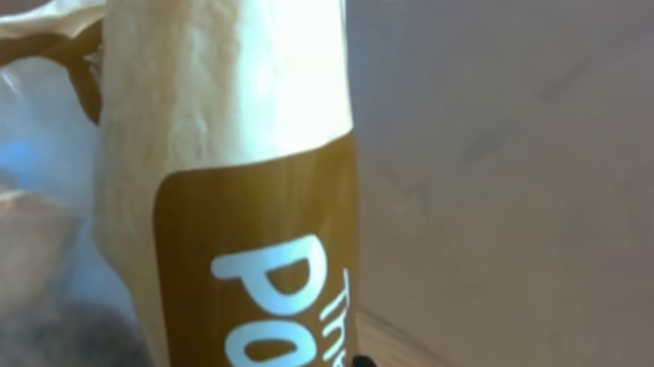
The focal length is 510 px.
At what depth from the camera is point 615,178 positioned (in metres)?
0.300

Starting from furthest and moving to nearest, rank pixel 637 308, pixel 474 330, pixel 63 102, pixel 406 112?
pixel 474 330 > pixel 637 308 > pixel 406 112 > pixel 63 102

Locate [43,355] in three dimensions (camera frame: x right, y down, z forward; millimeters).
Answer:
(-59, 36, 99)

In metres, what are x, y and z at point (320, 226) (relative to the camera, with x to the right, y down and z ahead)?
(-0.001, 0.005, 0.058)

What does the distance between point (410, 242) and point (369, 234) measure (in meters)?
0.030

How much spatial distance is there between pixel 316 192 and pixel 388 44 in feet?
0.770

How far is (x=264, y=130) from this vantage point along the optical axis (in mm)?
54

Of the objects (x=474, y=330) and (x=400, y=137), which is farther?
(x=474, y=330)

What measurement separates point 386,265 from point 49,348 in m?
0.318

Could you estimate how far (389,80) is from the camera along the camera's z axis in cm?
29.1

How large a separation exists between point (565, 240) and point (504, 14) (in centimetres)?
16.2

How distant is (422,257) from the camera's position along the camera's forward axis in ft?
1.257

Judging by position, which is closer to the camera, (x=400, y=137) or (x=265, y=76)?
(x=265, y=76)

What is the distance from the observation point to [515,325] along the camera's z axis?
41.1cm

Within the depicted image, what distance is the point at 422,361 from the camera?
0.435 meters

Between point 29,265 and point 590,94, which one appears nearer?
point 29,265

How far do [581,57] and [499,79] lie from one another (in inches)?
1.50

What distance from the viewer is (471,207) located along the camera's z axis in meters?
0.339

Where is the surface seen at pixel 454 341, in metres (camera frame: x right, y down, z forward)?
(0.109, 0.137, 0.447)

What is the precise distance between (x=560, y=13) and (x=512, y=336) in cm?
27.1

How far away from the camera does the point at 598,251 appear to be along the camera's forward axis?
34.0cm

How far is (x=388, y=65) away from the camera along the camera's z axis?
0.285 metres

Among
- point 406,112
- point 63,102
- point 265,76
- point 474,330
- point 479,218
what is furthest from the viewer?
point 474,330
